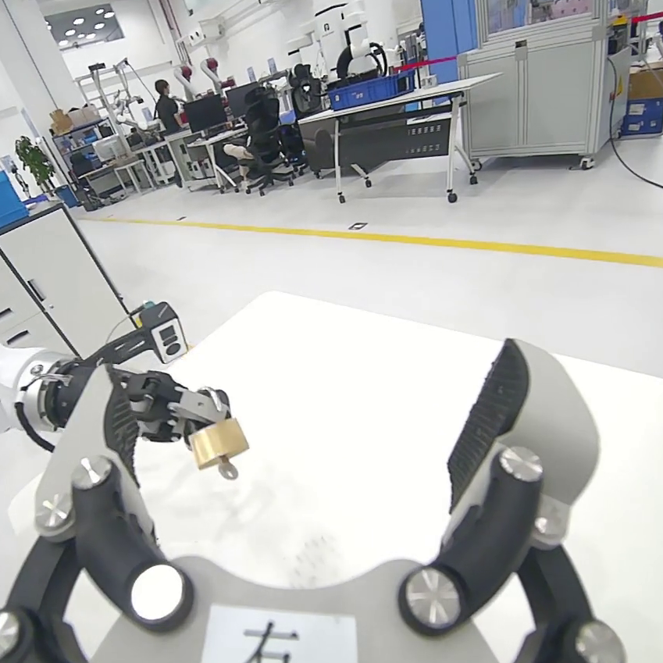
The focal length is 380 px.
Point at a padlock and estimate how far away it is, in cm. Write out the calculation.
Location: (218, 442)
Endpoints: (196, 463), (246, 440)
Size in pixels = √((246 - 196)² + (463 - 440)²) = 55 px
True size ≈ 4.6 cm
Depth = focal length × true size / size in pixels = 380 × 4.6 / 55 = 31.8 cm
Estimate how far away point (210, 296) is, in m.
2.818
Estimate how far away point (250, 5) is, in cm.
631.4
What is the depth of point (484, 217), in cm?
249.6
